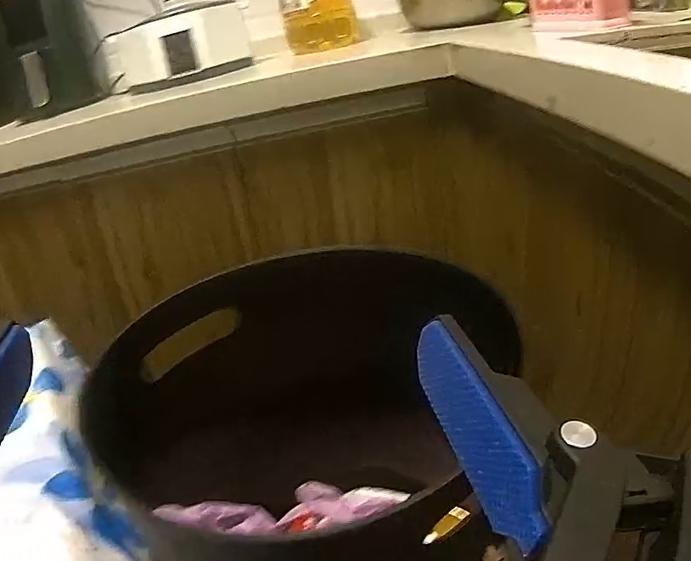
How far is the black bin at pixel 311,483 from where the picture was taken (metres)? 0.426 metres
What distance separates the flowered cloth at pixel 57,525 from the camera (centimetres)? 25.1 centimetres
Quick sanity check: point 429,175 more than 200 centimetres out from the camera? No
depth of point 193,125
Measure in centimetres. 69.6 centimetres
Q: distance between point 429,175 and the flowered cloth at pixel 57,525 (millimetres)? 678 millimetres
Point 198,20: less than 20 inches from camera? No
